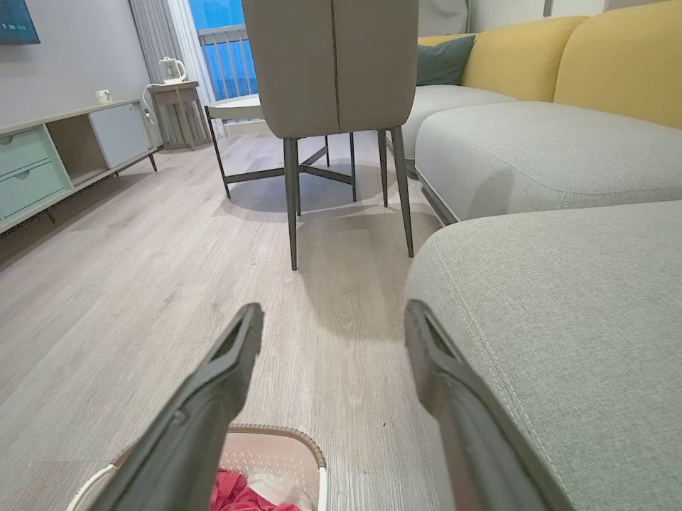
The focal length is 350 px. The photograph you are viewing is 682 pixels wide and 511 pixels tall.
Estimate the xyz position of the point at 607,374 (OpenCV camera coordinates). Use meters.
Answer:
(0.210, 0.094, 0.278)

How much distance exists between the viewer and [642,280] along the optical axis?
35.0 centimetres

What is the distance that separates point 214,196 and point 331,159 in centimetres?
70.5

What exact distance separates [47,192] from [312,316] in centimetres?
148.0

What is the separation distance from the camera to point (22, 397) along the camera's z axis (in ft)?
2.479

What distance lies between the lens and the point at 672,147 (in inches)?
26.18

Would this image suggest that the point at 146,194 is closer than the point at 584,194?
No

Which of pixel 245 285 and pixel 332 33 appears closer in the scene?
pixel 332 33

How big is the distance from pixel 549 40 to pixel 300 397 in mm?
1818

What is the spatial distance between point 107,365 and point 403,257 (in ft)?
2.809

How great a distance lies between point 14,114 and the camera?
67.59 inches

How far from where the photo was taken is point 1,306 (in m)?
1.109

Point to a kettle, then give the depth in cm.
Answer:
(171, 69), 277.8 cm

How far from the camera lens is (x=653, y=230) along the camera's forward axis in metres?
0.418

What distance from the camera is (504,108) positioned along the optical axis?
115.8 centimetres

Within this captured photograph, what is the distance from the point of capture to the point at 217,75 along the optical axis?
3071 millimetres

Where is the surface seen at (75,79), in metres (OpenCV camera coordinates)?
(-1.723, -1.144, 2.157)

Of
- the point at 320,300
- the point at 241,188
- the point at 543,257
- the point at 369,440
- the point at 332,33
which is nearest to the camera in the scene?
the point at 543,257
